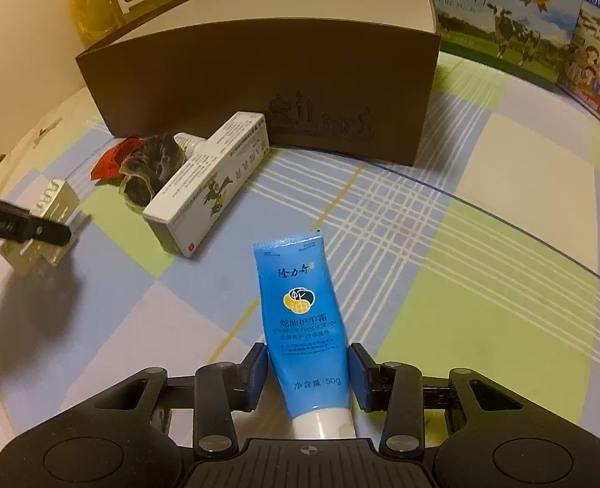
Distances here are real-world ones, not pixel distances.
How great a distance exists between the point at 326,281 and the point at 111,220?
0.202 metres

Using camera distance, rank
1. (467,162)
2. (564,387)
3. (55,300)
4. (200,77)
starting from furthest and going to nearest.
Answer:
(467,162) → (200,77) → (55,300) → (564,387)

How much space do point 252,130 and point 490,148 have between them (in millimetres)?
225

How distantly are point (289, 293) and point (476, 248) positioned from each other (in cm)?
14.2

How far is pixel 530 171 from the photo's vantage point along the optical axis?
0.246 metres

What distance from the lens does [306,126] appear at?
25.3cm

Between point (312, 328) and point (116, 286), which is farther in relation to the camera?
point (116, 286)

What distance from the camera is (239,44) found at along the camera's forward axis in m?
0.202

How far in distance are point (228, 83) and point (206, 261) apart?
0.146 meters

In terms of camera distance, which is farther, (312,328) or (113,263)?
(113,263)

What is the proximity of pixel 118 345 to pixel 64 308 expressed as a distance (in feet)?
0.230

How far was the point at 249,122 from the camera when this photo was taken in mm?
242

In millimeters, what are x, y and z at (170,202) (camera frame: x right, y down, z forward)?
(-83, -28, 193)

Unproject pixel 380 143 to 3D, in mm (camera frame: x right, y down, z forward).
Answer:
(64, -82, 243)

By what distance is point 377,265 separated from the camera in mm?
201

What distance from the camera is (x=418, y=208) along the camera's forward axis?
0.226 meters

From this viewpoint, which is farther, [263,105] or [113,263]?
[263,105]

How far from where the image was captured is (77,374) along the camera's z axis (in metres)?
0.164

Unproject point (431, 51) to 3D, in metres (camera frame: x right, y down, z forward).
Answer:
(0.082, -0.126, 0.166)

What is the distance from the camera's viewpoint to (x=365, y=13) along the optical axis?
342 millimetres

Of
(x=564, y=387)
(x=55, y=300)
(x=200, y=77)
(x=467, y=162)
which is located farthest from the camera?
(x=467, y=162)

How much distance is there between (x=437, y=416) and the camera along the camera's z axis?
0.427 ft

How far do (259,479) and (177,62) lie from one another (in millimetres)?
283
